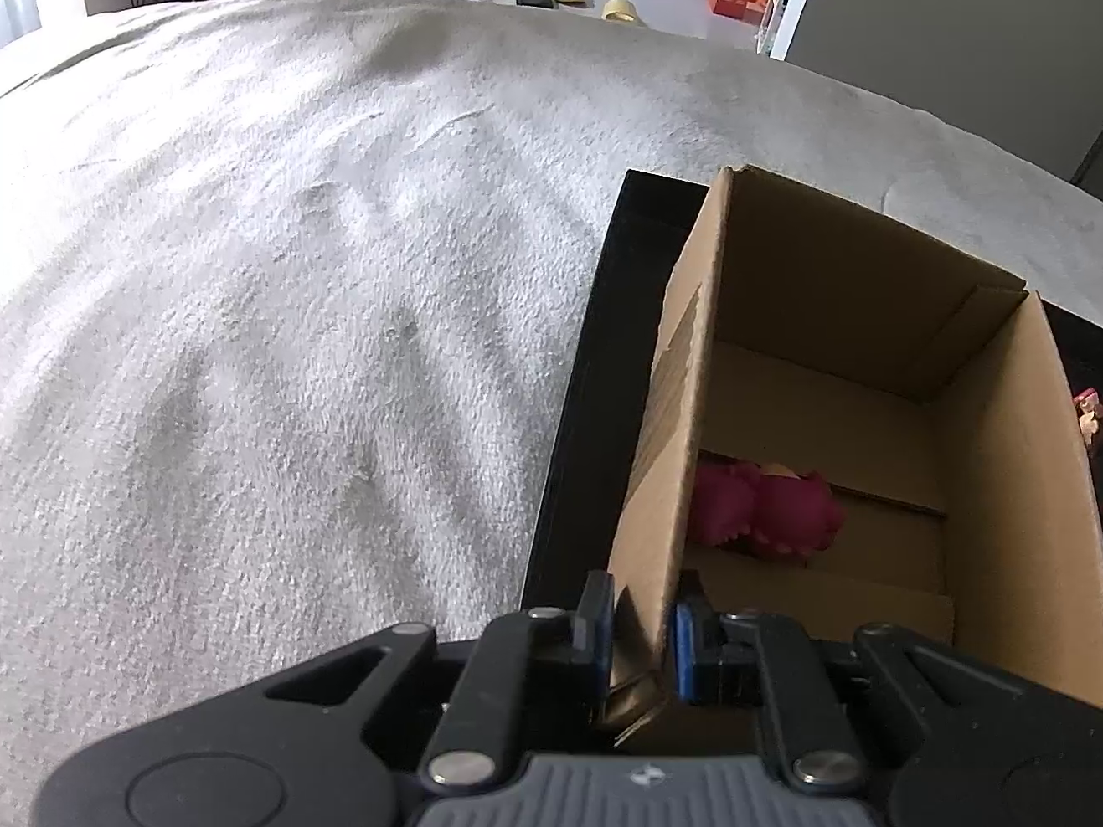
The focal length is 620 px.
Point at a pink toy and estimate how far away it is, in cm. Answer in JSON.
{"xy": [780, 514], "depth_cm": 22.7}
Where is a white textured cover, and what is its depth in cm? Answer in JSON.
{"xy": [292, 246], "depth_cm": 32.1}
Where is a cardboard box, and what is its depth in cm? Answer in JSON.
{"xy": [832, 340], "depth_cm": 27.9}
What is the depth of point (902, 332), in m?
0.268
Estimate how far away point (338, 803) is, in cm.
4.8
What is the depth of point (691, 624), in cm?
10.8
